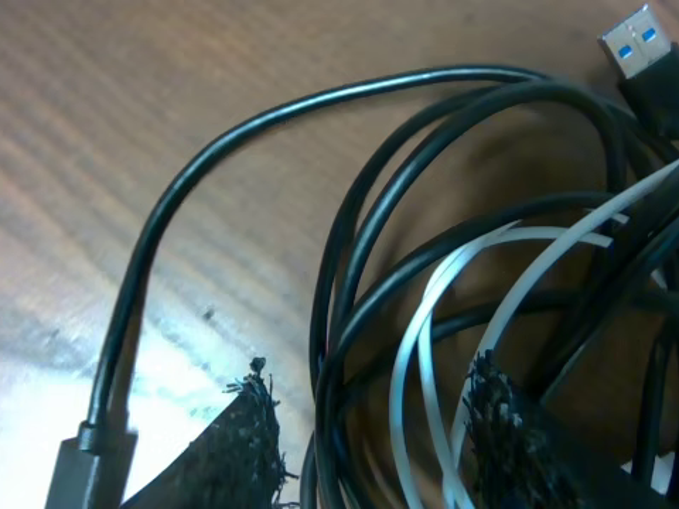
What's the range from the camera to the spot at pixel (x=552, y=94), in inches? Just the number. 4.9
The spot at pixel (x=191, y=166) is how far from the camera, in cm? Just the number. 14.1
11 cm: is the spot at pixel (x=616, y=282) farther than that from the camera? No.
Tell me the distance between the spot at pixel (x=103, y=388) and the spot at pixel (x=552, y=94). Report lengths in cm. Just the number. 15.1
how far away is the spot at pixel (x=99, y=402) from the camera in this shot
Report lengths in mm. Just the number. 131
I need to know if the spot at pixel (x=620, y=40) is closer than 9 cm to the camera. No.
